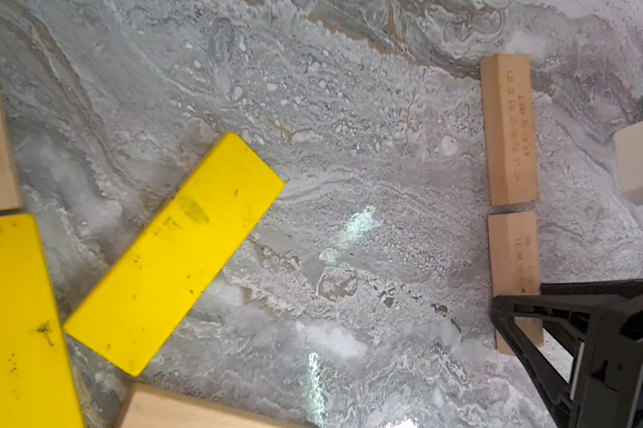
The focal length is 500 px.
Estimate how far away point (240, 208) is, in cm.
19.7
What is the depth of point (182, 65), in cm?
19.8
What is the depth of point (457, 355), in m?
0.28
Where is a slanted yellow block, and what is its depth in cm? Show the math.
Pixel: (156, 282)
Edges: (98, 353), (255, 155)
Size in pixels = sqrt((255 - 98)**2 + (353 - 155)**2) = 253 px
Physical size ~ 8.9 cm
Depth = focal length * physical size / size in pixels = 500 * 8.9 / 253 = 17.6 cm
